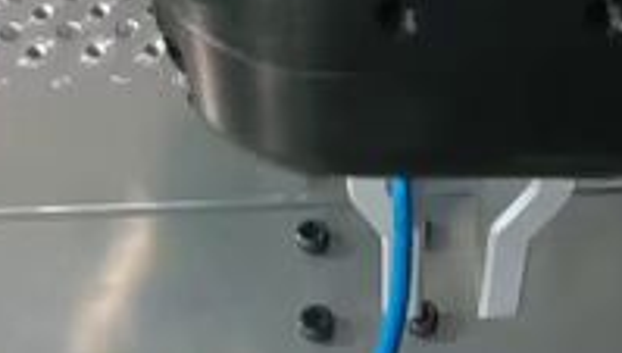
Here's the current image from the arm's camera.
In camera coordinates, the surface at (x=17, y=273) has a depth of 28.6 centimetres.
The distance from the camera to the surface at (x=67, y=351) is 27.0 centimetres.
The distance from the camera to the surface at (x=604, y=248) is 28.5 centimetres.
